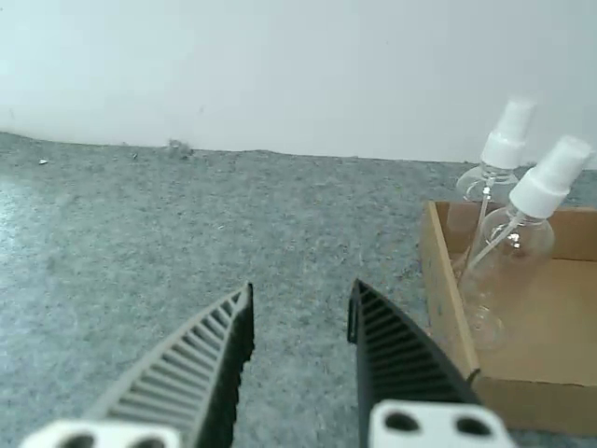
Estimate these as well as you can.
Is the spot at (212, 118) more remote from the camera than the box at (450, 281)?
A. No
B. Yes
B

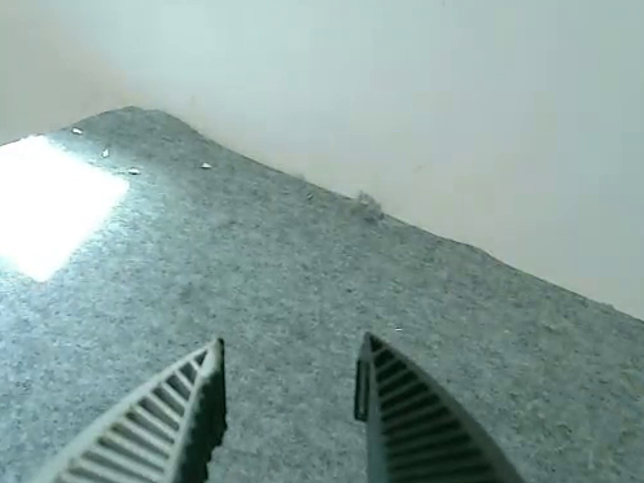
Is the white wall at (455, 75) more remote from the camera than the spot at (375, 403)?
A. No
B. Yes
B

